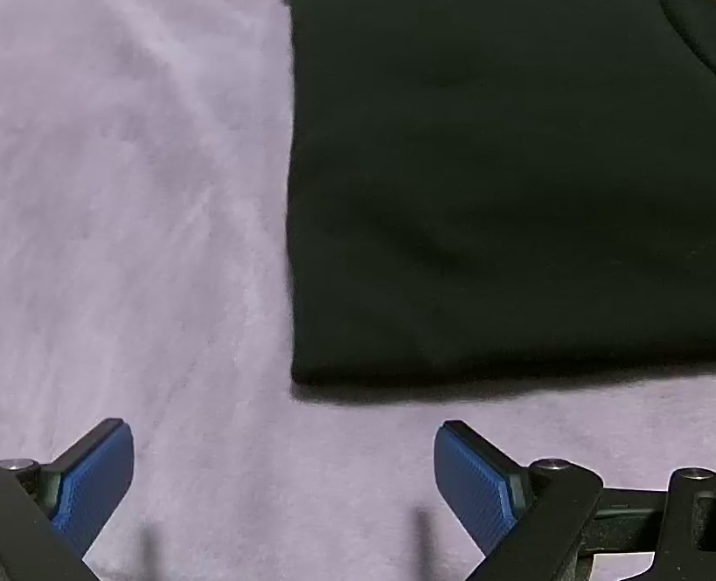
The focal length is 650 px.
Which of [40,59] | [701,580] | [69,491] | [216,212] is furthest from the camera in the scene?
[40,59]

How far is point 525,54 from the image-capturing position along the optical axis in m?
0.248

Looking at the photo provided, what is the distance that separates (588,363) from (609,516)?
0.124 metres

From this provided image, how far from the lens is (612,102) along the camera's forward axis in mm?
234

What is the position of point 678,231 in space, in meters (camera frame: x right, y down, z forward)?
(0.114, -0.020, 0.210)

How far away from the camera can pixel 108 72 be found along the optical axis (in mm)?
293

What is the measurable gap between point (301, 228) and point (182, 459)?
0.281 feet

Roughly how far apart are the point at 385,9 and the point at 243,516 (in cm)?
20.8

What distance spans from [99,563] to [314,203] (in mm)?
139

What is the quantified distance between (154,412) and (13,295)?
82mm

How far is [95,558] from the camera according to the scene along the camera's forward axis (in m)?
0.182

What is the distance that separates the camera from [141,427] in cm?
20.3

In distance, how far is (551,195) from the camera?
0.704 ft

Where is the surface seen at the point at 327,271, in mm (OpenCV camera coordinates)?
(-10, -6, 209)

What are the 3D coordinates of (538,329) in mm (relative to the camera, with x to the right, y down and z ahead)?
(57, 12, 200)

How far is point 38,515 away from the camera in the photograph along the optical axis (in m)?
0.079

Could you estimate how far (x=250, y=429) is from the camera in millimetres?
202

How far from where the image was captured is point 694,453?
0.638ft

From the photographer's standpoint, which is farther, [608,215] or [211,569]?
[608,215]

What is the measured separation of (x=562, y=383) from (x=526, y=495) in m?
0.114

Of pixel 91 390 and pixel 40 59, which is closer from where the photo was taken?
pixel 91 390

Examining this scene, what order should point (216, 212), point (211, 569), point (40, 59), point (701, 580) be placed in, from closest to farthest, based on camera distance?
point (701, 580)
point (211, 569)
point (216, 212)
point (40, 59)

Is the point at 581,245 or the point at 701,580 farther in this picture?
the point at 581,245
